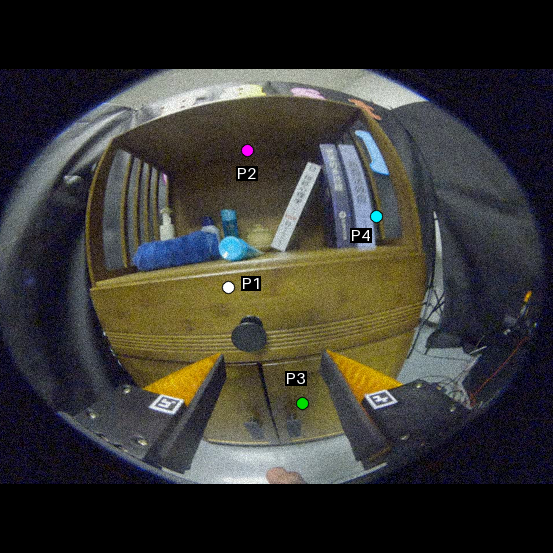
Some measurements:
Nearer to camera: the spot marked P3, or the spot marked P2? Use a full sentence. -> In the depth comparison of the spot marked P3 and the spot marked P2, the closer one is the spot marked P3.
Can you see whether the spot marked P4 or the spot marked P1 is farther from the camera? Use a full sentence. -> Measured from the camera, the farther of the spot marked P4 and the spot marked P1 is the spot marked P4.
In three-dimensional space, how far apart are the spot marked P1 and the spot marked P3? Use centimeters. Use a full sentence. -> The actual distance between the spot marked P1 and the spot marked P3 is close to 27.0 centimetres.
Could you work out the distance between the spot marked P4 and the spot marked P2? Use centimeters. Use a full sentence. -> Going straight from the spot marked P4 to the spot marked P2 covers 43.0 centimetres.
